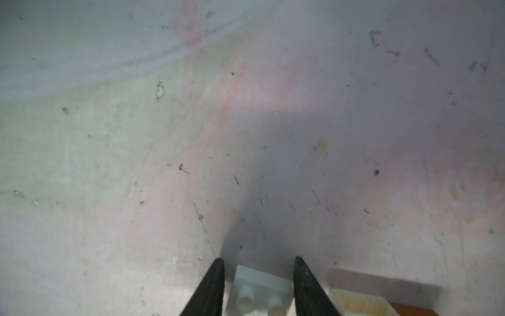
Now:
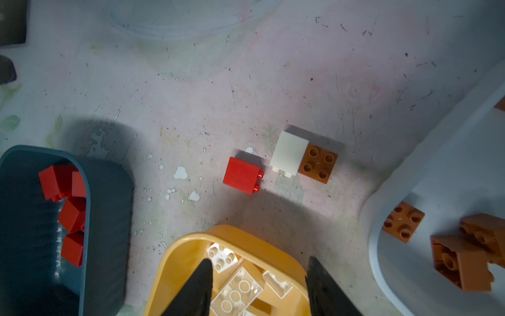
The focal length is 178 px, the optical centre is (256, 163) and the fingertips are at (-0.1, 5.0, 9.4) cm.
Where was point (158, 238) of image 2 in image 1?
out of view
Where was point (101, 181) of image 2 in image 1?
out of view
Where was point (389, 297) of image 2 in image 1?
out of view
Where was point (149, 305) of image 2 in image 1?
out of view
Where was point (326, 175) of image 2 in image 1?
out of view
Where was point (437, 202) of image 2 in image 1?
out of view
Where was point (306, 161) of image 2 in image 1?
out of view
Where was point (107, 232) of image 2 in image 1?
out of view
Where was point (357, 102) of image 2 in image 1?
[466, 207]
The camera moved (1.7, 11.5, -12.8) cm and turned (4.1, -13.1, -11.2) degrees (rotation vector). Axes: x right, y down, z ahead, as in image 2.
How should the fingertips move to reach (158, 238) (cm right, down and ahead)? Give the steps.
Match in image 1: out of view, so can't triangulate
Depth by eye ≈ 25.2 cm
Right of the camera ≈ -13.9 cm
Down from the camera ≈ 9.9 cm
From the fingertips = (right, down, depth) − fingertips = (-13.9, 9.9, 25.2) − (-0.1, 5.0, 9.4) = (-13.8, 4.9, 15.8) cm
Would closing now pinch that exact spot? no
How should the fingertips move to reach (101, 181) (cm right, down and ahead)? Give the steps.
Match in image 1: out of view, so can't triangulate
Depth by eye ≈ 21.0 cm
Right of the camera ≈ -18.3 cm
Down from the camera ≈ 1.9 cm
From the fingertips = (right, down, depth) − fingertips = (-18.3, 1.9, 21.0) − (-0.1, 5.0, 9.4) = (-18.2, -3.1, 11.6) cm
Would closing now pinch that exact spot? no
